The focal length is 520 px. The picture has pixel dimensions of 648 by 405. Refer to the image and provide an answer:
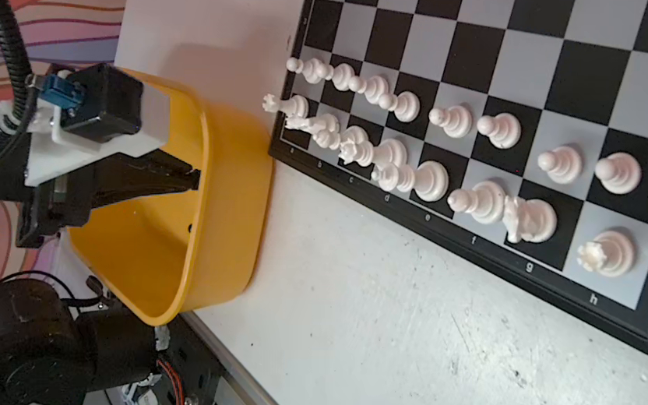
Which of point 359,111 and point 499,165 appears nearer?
point 499,165

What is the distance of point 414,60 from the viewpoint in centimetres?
29.2

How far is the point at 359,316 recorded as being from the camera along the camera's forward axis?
13.46 inches

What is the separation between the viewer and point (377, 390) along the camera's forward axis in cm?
32.8

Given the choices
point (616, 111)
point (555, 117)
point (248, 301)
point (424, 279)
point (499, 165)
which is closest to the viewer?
point (616, 111)

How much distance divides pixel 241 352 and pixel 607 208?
313 mm

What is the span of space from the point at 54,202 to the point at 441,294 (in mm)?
238

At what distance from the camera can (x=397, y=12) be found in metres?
0.303

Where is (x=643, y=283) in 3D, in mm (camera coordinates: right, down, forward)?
(130, 31, 197)

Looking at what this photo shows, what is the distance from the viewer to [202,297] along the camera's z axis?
1.317ft

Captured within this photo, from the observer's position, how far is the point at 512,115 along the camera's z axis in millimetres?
242

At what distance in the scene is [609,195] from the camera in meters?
0.208

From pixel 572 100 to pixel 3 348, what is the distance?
16.13 inches

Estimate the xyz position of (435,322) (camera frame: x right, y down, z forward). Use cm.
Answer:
(6.5, 6.4, 29.6)

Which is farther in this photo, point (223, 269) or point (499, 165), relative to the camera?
point (223, 269)

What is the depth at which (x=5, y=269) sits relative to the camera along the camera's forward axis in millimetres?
752

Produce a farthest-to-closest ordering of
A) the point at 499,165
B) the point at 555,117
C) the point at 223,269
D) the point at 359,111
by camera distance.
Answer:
the point at 223,269
the point at 359,111
the point at 499,165
the point at 555,117

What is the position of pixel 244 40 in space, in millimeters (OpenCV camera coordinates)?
(-64, -130, 455)

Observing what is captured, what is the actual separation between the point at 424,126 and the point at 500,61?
55 millimetres

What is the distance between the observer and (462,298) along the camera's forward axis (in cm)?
28.3

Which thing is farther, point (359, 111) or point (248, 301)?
point (248, 301)

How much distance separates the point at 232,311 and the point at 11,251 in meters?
0.434

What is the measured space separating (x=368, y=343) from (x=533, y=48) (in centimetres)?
19.4
